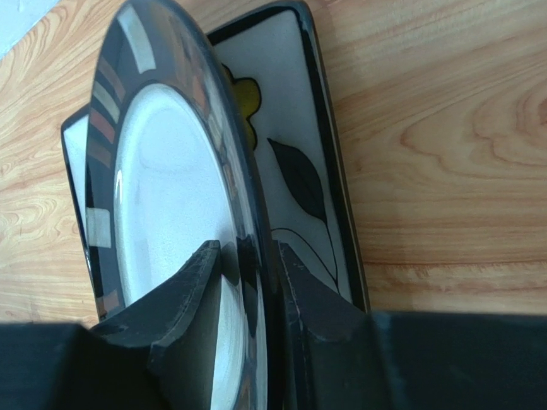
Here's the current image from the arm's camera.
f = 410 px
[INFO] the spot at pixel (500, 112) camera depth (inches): 5.4
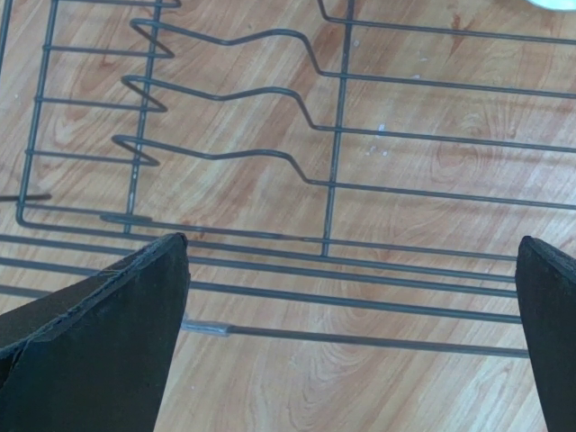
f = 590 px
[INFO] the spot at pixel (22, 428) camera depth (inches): 3.2
